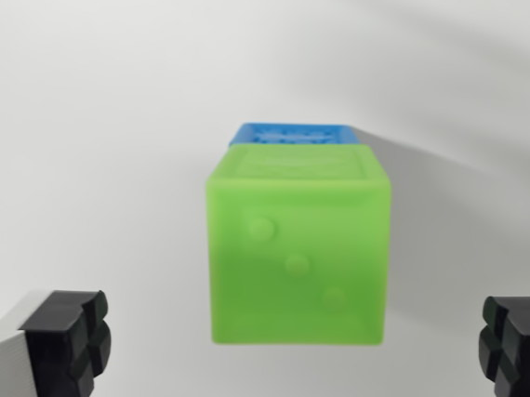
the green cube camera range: 13.5 cm
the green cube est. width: 5.2 cm
